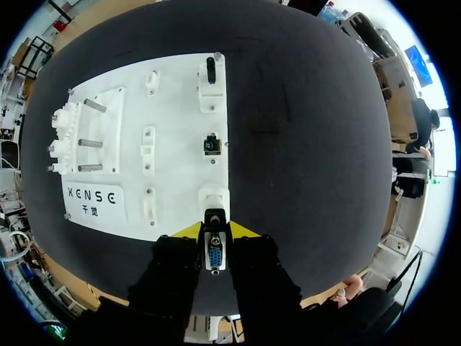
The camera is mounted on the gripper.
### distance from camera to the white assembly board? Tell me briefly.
The depth is 6.7 inches.

